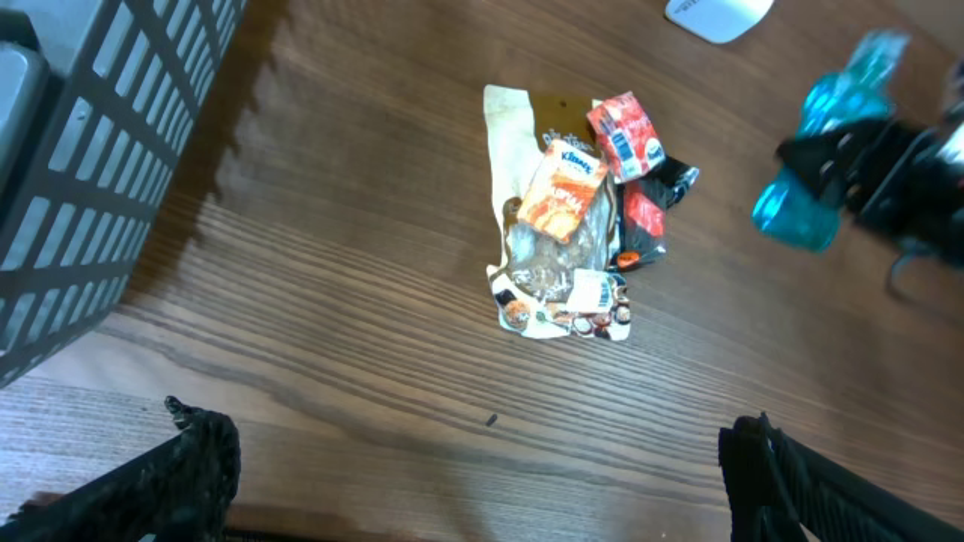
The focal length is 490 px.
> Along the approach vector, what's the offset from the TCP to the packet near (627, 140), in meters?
The packet near (627, 140) is 0.367 m ahead.
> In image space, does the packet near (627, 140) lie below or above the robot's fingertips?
In the 2D image, the packet near (627, 140) is above the robot's fingertips.
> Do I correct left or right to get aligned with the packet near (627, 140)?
From what I can see, right.
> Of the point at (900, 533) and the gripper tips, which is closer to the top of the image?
The gripper tips are closer to the top edge than the point at (900, 533).
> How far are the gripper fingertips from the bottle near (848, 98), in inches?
The bottle near (848, 98) is 15.7 in away.
